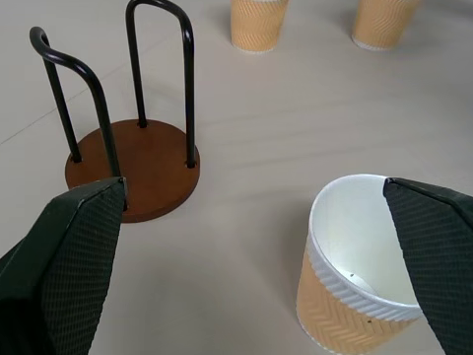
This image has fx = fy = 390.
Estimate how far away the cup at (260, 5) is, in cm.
41.1
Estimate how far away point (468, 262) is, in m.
0.07
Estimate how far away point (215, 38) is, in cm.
46.8
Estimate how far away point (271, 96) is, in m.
0.39
